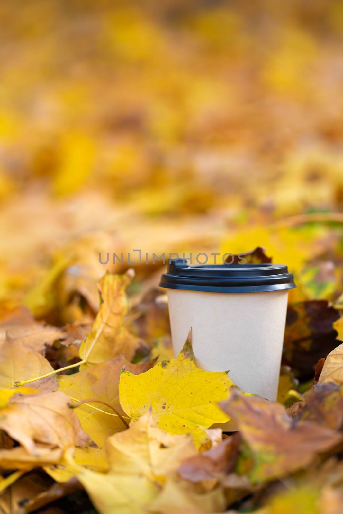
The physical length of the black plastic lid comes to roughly 8.6 cm.
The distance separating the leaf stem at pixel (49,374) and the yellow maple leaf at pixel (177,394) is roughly 8.6 cm.
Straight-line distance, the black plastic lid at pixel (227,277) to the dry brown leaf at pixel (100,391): 11.4 cm.
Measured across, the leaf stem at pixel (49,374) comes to 0.2 cm.
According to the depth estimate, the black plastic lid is 44.9 cm from the camera.
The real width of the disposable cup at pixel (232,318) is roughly 9.4 cm.
